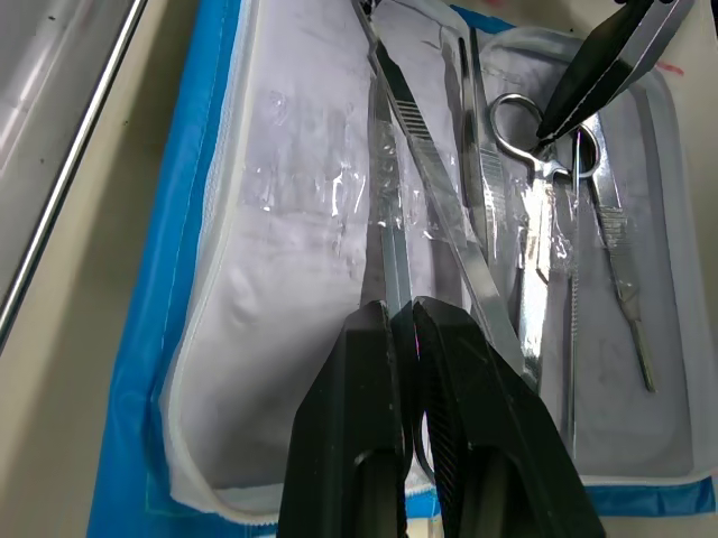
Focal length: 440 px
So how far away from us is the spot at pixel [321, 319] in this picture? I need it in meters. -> 0.101 m
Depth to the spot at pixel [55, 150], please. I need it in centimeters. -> 12.3 cm
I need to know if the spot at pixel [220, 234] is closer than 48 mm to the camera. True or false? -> false
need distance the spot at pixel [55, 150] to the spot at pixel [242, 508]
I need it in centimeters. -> 11.1 cm
